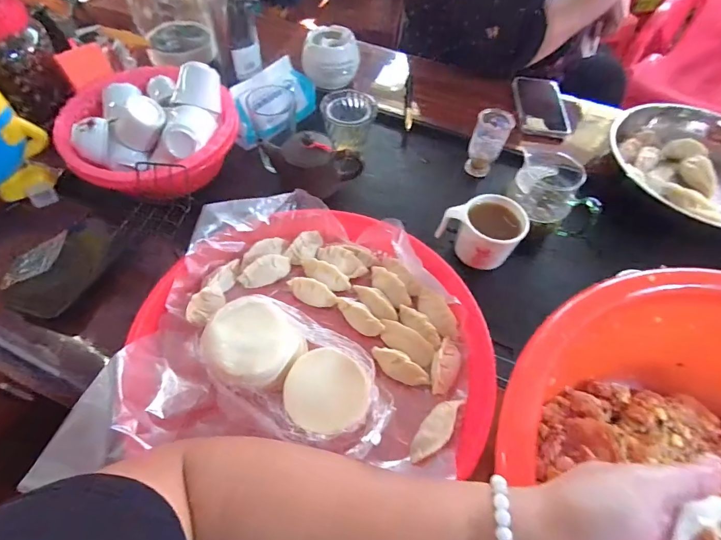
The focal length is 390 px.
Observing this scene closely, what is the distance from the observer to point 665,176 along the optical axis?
63.3 cm

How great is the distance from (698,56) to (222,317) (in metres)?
1.998

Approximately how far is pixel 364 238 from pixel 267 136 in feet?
0.847

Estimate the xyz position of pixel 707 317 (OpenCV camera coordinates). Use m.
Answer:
(0.319, 0.044, 0.368)

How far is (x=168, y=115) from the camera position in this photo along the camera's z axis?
0.522 m

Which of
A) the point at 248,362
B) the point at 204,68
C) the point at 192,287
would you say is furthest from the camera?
the point at 204,68

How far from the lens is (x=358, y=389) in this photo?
35.4cm

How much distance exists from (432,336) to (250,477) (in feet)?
0.799

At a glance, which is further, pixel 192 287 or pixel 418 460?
pixel 192 287

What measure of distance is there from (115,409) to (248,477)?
0.584 feet

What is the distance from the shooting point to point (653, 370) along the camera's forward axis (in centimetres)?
41.8

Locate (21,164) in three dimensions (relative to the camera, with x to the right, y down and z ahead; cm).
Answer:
(-46.1, -14.3, 51.3)

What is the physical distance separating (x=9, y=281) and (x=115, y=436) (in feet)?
0.847

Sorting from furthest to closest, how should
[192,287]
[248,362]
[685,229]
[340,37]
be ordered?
[340,37] → [685,229] → [192,287] → [248,362]

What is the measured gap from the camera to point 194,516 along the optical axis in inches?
8.30

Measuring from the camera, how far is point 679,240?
616 millimetres

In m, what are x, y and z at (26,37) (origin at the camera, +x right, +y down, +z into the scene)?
(-0.459, -0.319, 0.521)

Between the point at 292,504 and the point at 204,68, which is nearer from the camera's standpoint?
the point at 292,504

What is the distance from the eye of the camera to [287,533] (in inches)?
8.54

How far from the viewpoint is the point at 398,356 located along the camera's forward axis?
397 mm

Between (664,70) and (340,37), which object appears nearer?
(340,37)

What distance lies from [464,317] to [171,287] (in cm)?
32.0

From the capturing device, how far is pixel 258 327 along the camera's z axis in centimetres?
34.7
